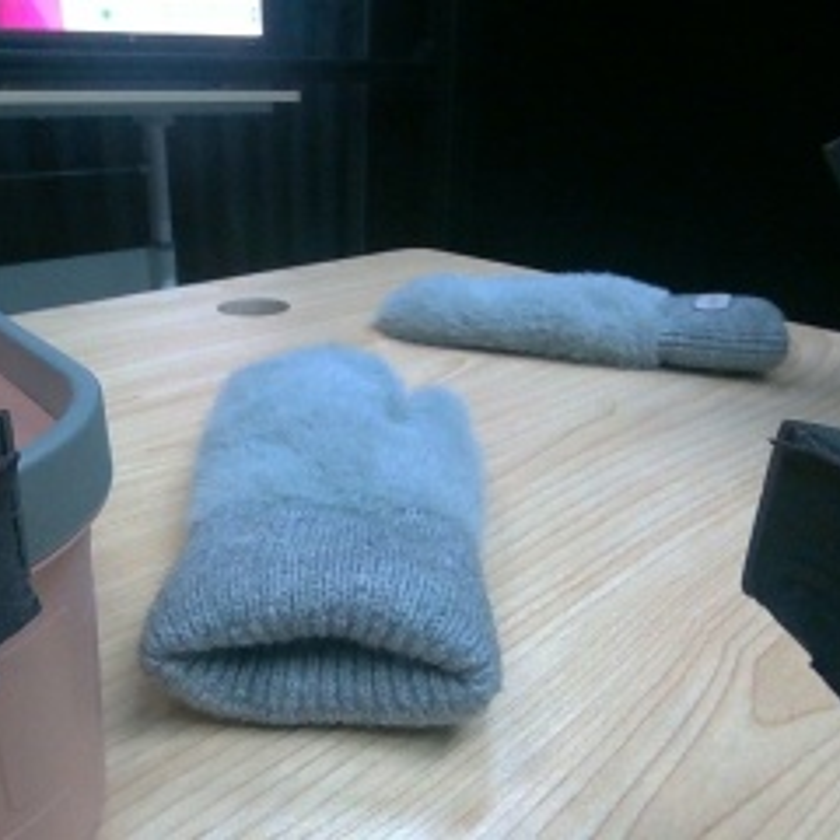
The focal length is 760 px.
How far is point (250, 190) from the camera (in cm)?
230.4
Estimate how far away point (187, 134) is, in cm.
212.2
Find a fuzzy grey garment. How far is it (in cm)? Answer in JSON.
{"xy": [316, 624], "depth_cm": 16.2}
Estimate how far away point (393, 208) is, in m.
1.565
